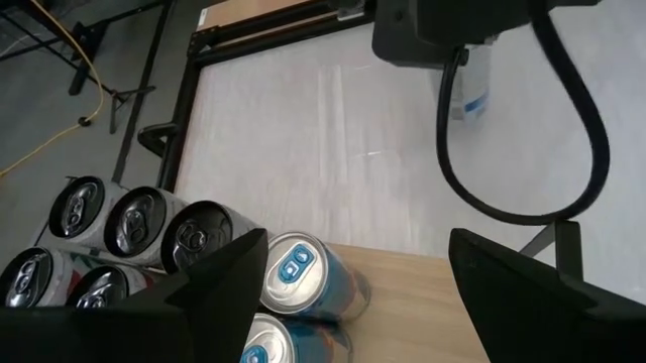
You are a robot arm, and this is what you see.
To come at the carried can seen at 207,226 from its side facing the gripper, should you approach it from its right or left, in the camera's view?
Answer: right
In the camera's image, would moving the carried can seen at 207,226 straight to the left head it toward the silver can seen at 84,203?
Answer: yes
